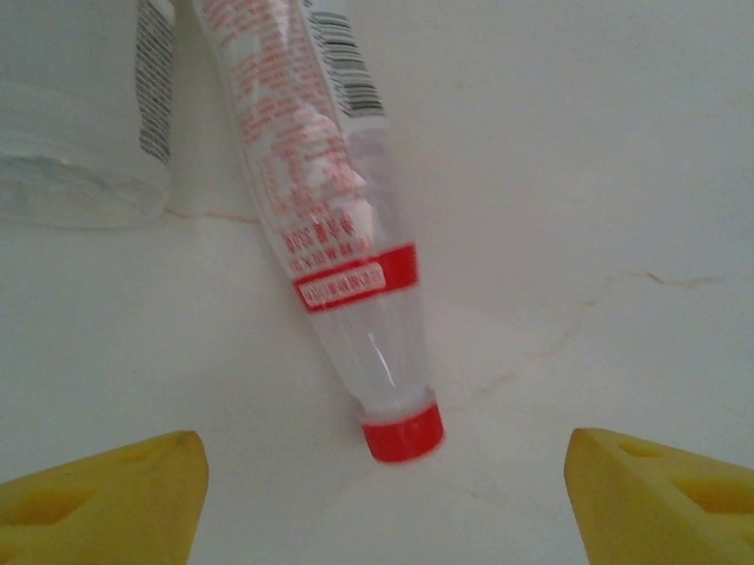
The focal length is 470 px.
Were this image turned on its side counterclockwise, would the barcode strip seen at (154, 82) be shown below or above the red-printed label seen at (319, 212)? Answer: Below
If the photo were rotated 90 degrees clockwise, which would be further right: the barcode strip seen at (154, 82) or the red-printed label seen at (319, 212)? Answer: The barcode strip
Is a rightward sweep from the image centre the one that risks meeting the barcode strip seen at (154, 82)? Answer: No
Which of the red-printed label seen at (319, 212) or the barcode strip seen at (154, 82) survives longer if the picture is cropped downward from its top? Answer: The red-printed label
